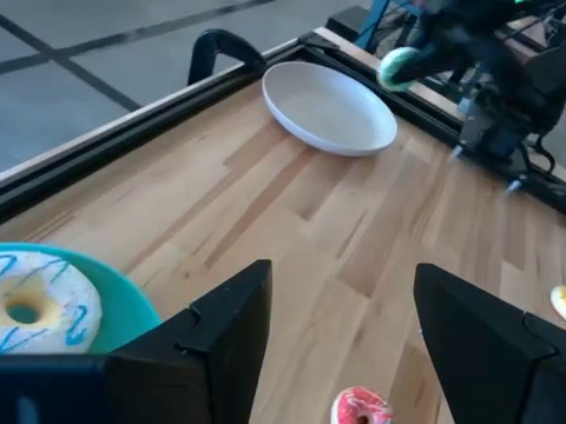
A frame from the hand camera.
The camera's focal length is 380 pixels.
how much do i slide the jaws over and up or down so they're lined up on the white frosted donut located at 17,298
Left by 0.180 metres / down by 0.062 metres
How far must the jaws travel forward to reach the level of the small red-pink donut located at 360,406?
About 0.110 metres
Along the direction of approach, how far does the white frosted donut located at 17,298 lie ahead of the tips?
About 0.087 metres
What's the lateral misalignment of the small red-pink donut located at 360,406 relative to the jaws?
Right by 0.020 metres
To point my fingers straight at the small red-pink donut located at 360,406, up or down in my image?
Down
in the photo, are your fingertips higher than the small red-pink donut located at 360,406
Yes
